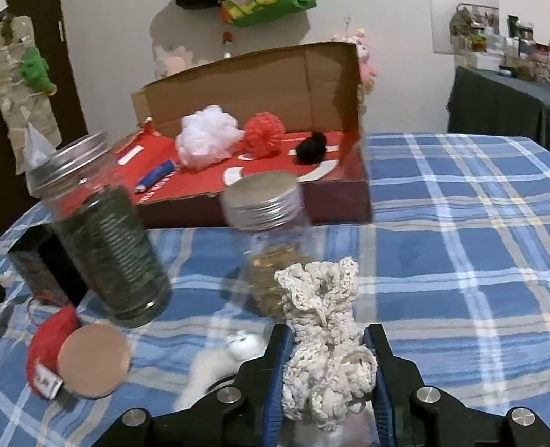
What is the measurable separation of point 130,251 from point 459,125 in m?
1.242

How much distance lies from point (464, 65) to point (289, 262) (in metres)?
1.275

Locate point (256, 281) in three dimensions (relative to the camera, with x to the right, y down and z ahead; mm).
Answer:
(-11, 33, 178)

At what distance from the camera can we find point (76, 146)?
0.492 ft

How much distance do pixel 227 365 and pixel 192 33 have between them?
142.9cm

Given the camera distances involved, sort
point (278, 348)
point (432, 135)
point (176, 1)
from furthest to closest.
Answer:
1. point (176, 1)
2. point (432, 135)
3. point (278, 348)

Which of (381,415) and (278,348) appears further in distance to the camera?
(278,348)

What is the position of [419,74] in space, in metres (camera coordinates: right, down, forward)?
(0.556, -0.621, 1.093)

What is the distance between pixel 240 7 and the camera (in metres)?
0.953

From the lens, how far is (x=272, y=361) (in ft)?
0.304

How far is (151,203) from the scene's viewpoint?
275 millimetres

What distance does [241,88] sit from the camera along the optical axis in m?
0.467

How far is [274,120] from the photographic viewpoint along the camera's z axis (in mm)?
397

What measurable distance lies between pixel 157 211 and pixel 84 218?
11.5 centimetres

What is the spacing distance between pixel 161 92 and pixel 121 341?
17.40 inches

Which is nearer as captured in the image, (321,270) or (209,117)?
(321,270)

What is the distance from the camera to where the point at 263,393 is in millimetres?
79

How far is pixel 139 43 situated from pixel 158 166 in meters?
1.232

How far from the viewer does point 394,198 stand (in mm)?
276

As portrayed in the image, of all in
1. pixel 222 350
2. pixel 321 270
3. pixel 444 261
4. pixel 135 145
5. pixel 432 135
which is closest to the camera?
pixel 321 270

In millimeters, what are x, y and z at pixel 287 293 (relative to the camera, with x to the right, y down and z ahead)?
(5, 28, 125)

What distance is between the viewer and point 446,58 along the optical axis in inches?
40.27

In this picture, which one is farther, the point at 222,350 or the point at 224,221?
the point at 224,221
